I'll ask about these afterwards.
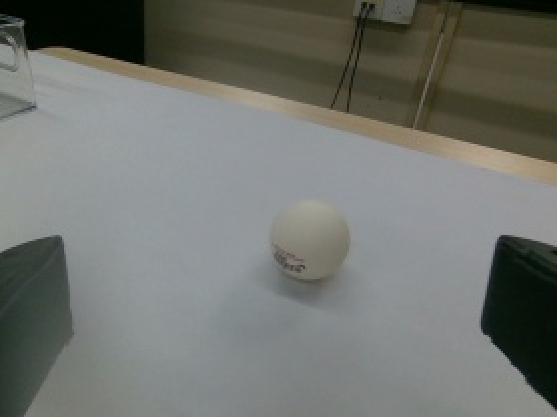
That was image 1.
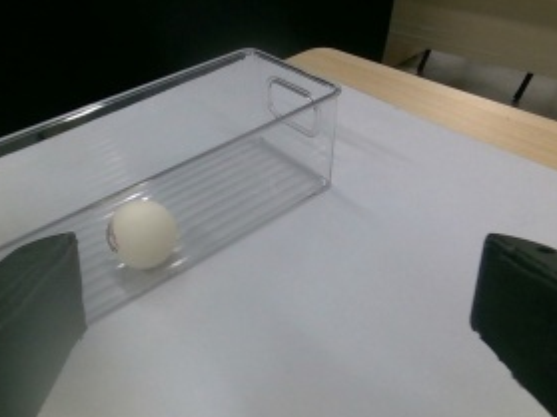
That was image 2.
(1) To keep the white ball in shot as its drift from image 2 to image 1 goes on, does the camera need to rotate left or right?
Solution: Right
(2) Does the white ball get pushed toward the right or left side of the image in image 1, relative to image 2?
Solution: Right
